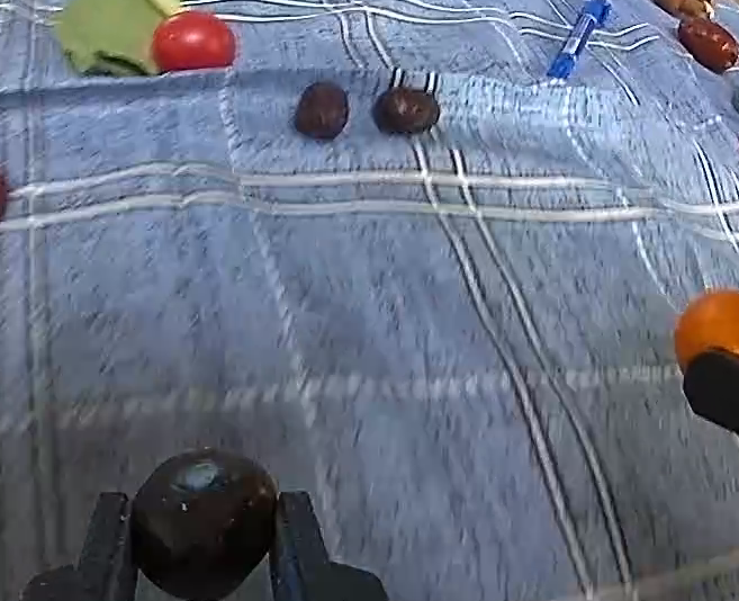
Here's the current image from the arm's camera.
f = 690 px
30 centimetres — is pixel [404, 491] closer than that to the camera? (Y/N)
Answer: Y.
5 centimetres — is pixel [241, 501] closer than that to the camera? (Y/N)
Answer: N.
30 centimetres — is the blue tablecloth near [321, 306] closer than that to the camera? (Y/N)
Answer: Y.
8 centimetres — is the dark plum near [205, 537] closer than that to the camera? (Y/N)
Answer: N.
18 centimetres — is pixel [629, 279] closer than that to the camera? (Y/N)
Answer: N.
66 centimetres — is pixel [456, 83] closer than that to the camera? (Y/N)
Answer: Y.
